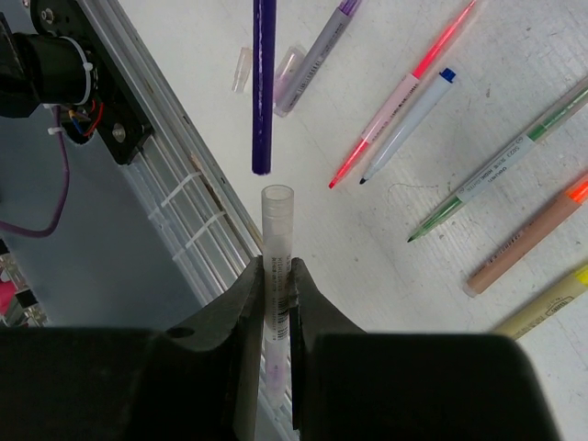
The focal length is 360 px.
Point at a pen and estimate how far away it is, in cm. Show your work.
Pixel: (442, 84)
Opposite edges: (360, 182), (452, 71)
Apparent size = sqrt((452 - 360)^2 + (182 - 71)^2) = 144 px
Physical size: about 8.7 cm
Depth = focal length * physical size / apparent size = 360 * 8.7 / 144 = 21.7 cm
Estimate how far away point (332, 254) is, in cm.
28.8
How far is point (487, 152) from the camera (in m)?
0.21
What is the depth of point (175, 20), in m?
0.30
